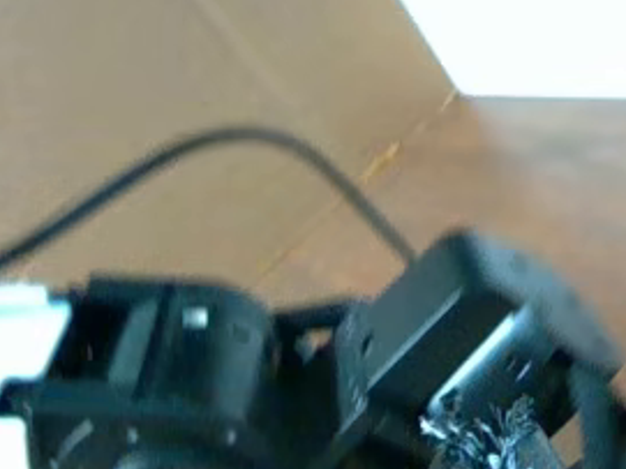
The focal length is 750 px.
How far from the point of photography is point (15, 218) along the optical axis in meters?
0.914

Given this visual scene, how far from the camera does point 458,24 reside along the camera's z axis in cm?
95.0

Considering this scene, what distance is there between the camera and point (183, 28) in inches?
36.51

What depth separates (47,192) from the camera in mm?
918

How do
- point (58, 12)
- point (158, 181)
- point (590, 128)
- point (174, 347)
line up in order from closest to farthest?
point (174, 347) → point (590, 128) → point (58, 12) → point (158, 181)

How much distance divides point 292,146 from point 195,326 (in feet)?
2.477

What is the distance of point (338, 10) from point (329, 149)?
0.596 ft

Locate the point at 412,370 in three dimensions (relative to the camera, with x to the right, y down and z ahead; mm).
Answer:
(30, 40, 219)

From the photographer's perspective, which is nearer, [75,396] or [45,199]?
[75,396]

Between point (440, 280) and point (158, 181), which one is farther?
point (158, 181)

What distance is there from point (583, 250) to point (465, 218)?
0.188 m

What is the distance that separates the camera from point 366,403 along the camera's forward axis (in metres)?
0.220

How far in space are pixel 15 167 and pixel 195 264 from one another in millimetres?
224

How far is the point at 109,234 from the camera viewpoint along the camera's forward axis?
943 millimetres

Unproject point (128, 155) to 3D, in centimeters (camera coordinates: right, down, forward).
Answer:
(-20.9, -9.2, 93.7)

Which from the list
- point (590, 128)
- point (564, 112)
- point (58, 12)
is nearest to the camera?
point (590, 128)

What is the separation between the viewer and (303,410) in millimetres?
251

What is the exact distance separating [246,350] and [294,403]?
2.9 centimetres

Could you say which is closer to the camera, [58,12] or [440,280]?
[440,280]

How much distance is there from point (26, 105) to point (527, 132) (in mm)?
553

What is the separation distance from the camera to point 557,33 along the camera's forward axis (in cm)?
79.5

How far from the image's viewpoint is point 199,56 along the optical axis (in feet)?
3.084

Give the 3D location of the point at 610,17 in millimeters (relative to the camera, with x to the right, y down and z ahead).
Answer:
(297, -219, 705)
